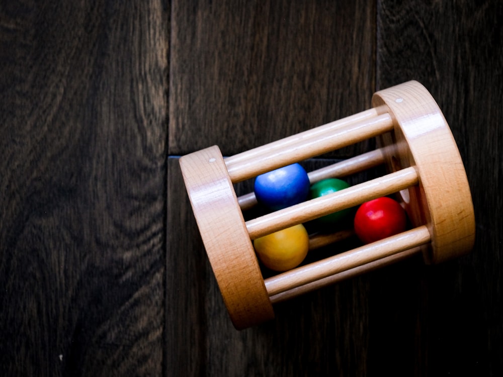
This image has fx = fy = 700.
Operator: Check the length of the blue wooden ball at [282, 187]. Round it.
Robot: 3 cm.
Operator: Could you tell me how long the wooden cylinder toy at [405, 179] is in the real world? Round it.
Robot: 12 cm.
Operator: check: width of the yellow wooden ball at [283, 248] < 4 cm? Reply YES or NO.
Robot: YES.
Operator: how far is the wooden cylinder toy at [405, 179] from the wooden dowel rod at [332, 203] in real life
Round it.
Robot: 3 cm.
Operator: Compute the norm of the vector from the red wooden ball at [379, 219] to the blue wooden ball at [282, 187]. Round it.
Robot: 5 cm.
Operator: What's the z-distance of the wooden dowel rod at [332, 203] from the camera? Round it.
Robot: 31 cm.
